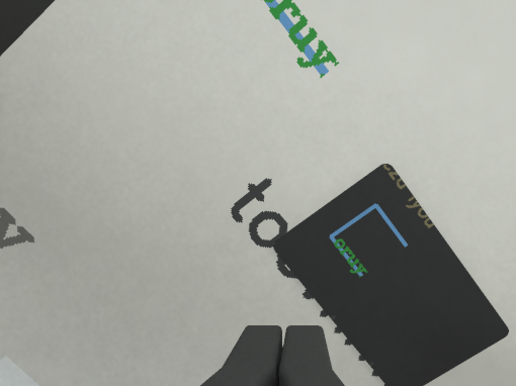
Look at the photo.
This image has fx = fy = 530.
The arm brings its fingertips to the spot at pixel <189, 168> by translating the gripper 4.1 cm left, 2.7 cm up and 9.0 cm forward.
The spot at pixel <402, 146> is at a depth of 18.8 cm.
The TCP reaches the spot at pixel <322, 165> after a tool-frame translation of 0.7 cm right, 2.8 cm up and 8.9 cm forward.
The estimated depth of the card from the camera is 20.5 cm.
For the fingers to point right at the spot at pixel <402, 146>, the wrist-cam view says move up.
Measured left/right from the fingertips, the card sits 3.3 cm right.
